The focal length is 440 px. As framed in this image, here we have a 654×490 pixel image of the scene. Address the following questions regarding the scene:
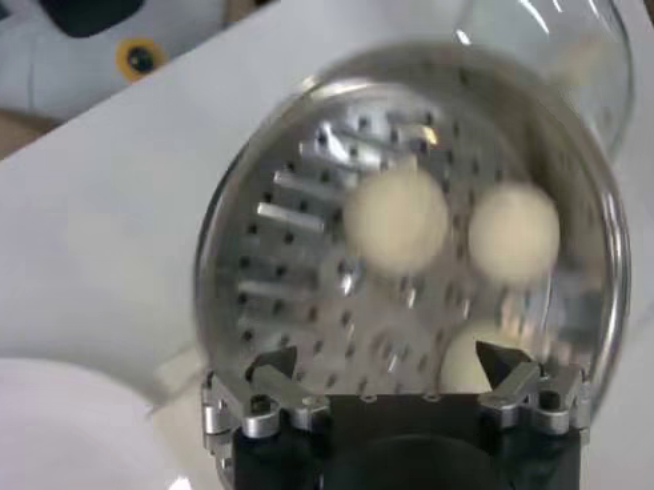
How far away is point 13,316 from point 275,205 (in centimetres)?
25.9

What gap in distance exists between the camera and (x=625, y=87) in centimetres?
57.9

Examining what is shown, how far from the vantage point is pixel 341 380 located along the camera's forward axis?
0.32 m

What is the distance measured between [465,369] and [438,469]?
0.22 metres

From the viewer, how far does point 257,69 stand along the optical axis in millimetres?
439

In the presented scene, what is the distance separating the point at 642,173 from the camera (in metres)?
0.59

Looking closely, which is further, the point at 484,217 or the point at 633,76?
the point at 633,76

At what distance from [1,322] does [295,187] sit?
0.28 m

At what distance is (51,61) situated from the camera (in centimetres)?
87.0

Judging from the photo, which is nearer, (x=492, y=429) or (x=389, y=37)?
(x=492, y=429)

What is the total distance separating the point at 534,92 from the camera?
0.28 metres

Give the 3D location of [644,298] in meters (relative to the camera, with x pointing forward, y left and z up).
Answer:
(0.598, -0.466, -0.079)

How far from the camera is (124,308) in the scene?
412 millimetres

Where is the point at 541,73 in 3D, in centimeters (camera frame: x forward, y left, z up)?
(53.0, -27.0, 21.6)

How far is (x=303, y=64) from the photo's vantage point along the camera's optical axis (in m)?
0.45

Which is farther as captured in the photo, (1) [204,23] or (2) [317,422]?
(1) [204,23]

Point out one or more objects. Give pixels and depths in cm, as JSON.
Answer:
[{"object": "buns", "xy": [396, 220], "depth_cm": 27.6}, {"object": "tray", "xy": [293, 261], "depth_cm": 30.2}]

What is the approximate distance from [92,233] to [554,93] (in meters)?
0.39
